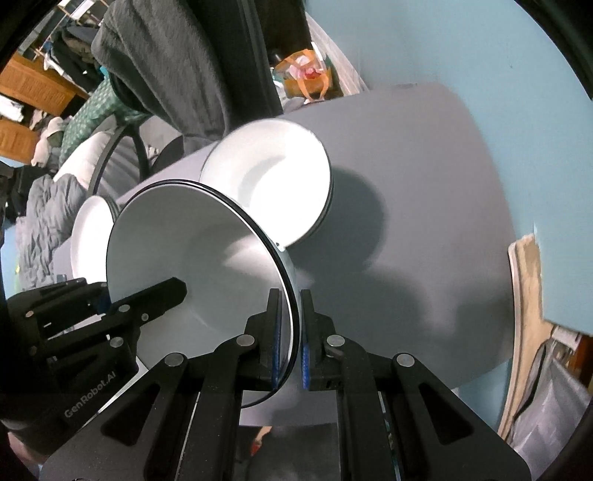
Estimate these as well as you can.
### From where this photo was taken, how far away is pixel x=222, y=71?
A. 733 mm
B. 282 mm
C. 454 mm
B

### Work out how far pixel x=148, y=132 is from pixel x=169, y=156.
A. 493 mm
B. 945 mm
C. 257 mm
B

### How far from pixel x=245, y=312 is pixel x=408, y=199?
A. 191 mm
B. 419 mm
A

